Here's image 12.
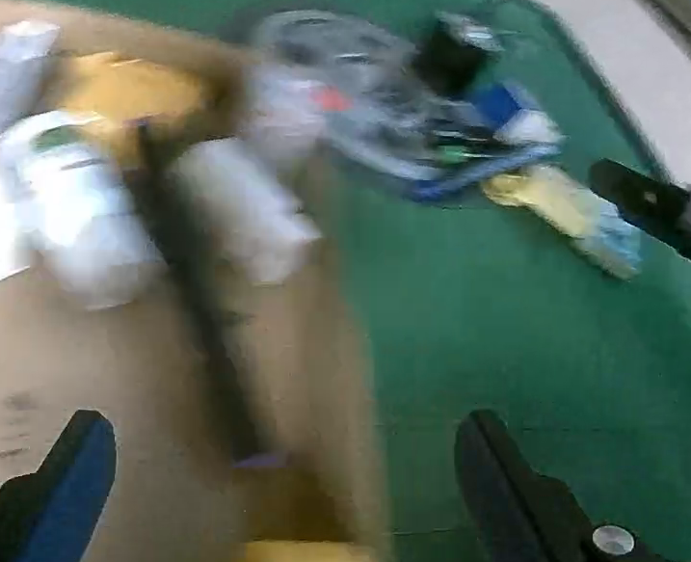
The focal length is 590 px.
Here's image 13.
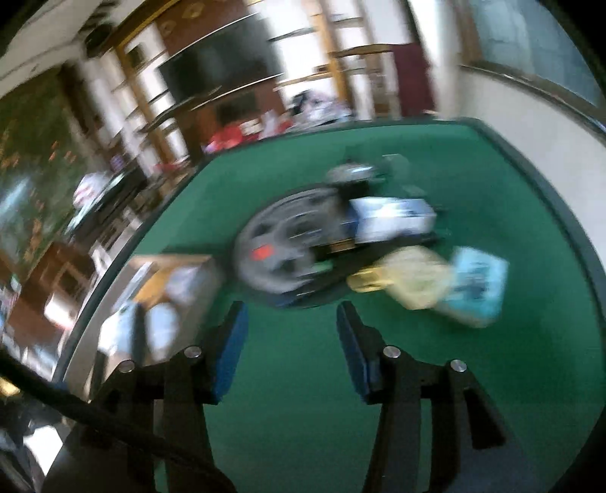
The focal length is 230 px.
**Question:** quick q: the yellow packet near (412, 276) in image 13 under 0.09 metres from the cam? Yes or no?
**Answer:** No.

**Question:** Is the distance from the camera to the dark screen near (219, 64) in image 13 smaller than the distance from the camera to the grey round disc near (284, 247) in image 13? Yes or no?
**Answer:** No.

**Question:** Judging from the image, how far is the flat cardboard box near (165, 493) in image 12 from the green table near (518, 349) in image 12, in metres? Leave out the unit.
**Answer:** 0.214

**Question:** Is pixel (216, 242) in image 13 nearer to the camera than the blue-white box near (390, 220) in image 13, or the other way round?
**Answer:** blue-white box near (390, 220) in image 13

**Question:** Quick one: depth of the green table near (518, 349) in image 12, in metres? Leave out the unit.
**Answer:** 0.322

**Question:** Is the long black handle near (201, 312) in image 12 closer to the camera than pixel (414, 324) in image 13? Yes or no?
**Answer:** No.

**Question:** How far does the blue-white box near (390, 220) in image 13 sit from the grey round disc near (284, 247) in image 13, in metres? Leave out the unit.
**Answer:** 0.127

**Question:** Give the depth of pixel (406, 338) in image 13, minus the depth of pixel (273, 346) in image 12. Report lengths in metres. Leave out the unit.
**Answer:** -0.076

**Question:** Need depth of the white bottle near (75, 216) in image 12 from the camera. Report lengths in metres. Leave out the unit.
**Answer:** 0.188

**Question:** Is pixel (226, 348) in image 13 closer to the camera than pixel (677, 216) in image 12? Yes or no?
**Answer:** Yes.

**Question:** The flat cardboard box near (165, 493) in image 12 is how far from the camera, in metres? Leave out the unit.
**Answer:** 0.179

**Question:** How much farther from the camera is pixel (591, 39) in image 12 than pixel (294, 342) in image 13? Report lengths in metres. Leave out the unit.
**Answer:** 1.299

